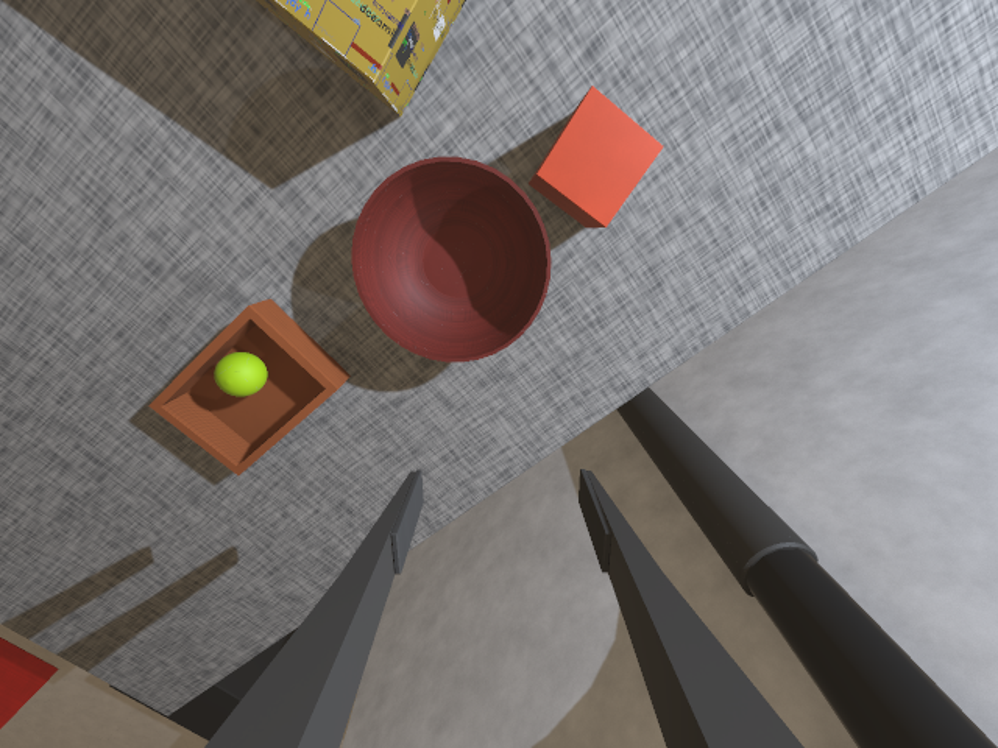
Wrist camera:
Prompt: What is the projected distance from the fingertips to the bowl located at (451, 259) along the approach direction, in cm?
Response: 20.0cm

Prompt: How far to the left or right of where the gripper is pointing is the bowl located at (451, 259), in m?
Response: left 0.042m

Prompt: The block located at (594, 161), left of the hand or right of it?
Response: right

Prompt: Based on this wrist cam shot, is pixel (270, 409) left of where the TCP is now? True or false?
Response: true

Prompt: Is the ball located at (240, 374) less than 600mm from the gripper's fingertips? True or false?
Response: true

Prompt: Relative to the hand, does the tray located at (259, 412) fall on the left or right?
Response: left

